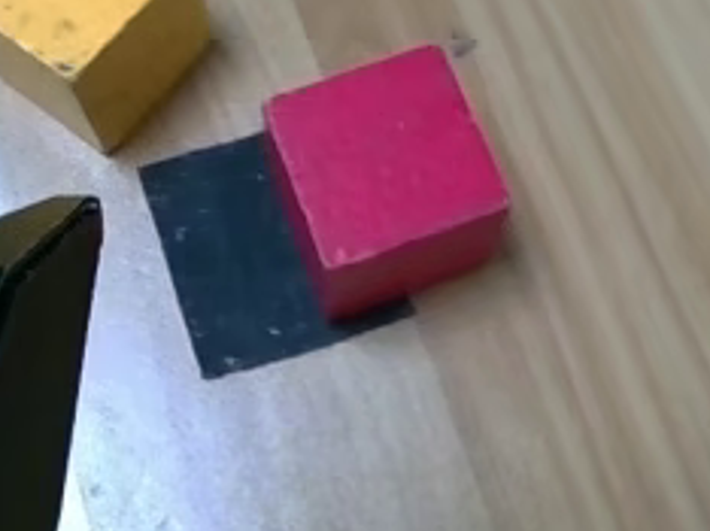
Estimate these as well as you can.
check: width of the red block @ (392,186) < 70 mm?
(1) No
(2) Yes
(2)
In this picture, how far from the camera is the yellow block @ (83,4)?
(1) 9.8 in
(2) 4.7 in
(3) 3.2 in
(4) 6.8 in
(1)
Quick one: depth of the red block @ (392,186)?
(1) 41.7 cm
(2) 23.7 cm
(2)
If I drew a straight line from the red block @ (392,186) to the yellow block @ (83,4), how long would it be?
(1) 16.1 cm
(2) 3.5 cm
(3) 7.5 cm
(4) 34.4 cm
(3)
